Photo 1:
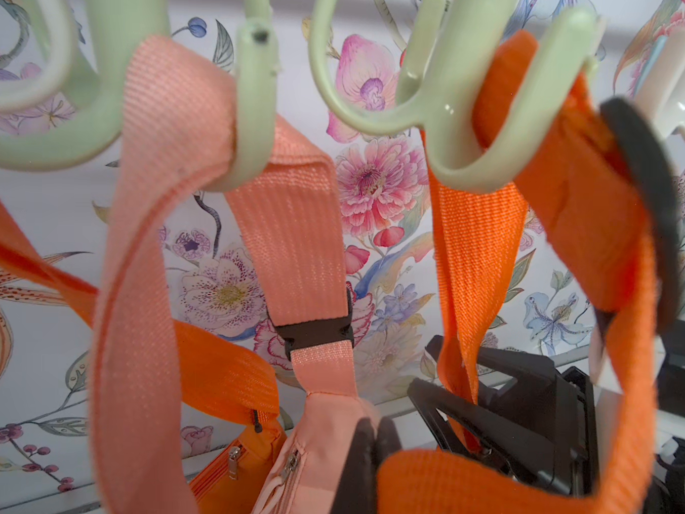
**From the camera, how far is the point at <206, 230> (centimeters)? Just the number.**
33.6

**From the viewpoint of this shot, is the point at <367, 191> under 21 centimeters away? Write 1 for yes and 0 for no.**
0

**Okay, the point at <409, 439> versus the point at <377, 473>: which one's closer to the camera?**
point at <377, 473>

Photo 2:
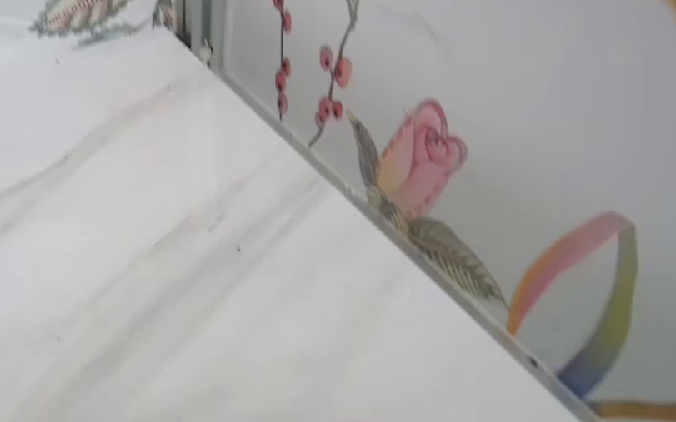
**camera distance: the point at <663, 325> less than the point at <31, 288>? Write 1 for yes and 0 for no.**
0

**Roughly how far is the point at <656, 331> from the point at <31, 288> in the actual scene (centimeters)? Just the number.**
26.9

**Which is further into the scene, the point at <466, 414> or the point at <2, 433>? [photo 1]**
point at <2, 433>

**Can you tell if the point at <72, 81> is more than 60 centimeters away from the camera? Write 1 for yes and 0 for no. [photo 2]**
0

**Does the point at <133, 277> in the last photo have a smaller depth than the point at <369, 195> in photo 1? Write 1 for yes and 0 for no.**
1

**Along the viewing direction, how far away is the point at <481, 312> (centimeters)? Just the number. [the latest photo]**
35.1

